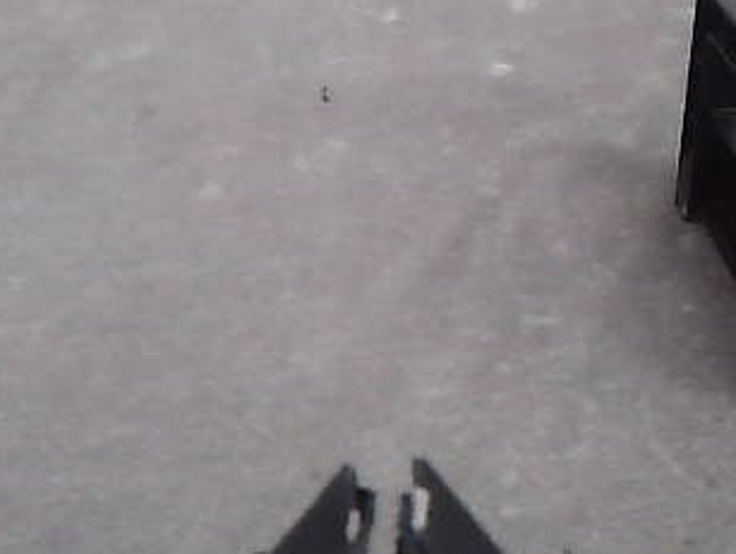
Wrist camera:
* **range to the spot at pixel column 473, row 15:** 51.6 cm.
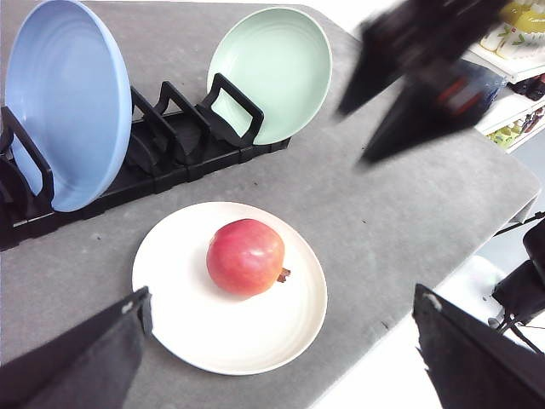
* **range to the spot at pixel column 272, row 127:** 56.8 cm.
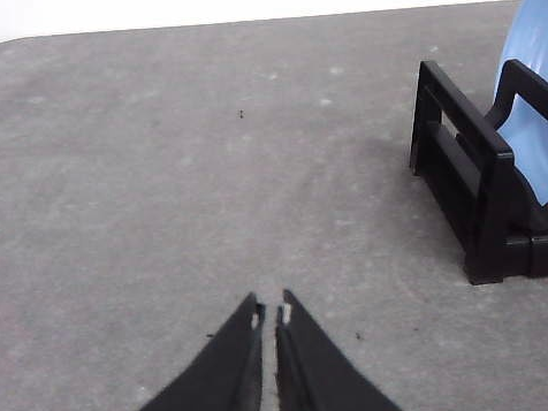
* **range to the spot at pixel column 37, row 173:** 39.9 cm.
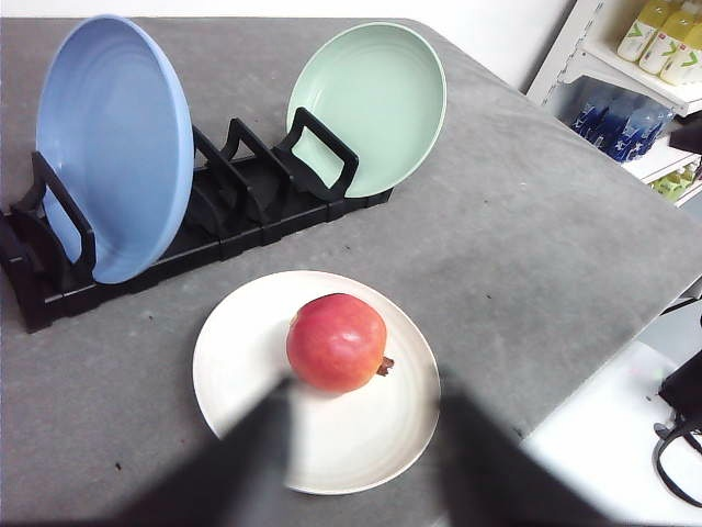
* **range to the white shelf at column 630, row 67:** 159.1 cm.
